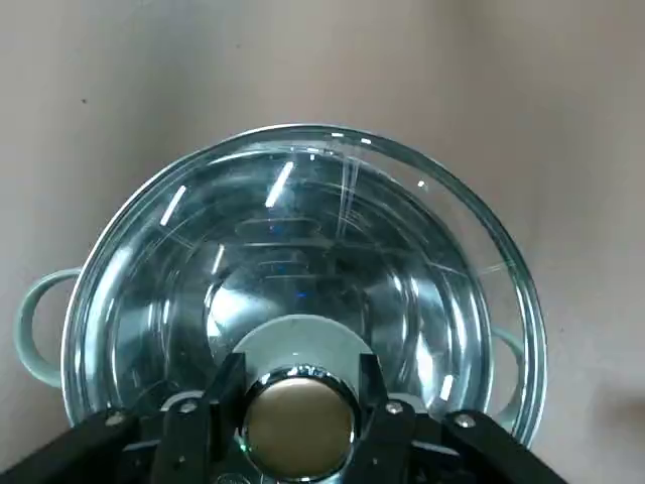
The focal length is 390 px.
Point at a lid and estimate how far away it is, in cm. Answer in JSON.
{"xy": [335, 226], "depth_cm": 22.3}
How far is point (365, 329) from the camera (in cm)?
23.2
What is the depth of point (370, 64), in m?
0.349
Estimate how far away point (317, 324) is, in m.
0.160
